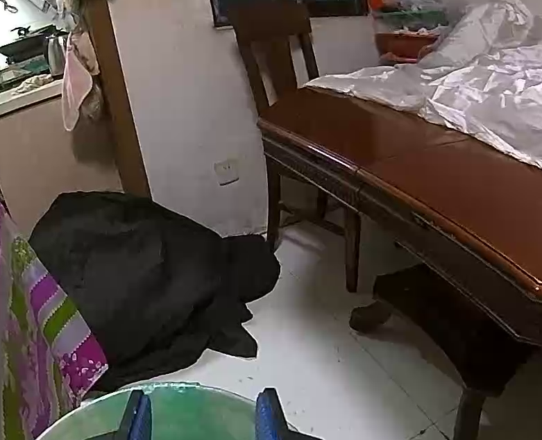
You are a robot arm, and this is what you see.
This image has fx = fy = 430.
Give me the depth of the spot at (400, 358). ~1208 mm.
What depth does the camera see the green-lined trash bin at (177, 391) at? ~302 mm.
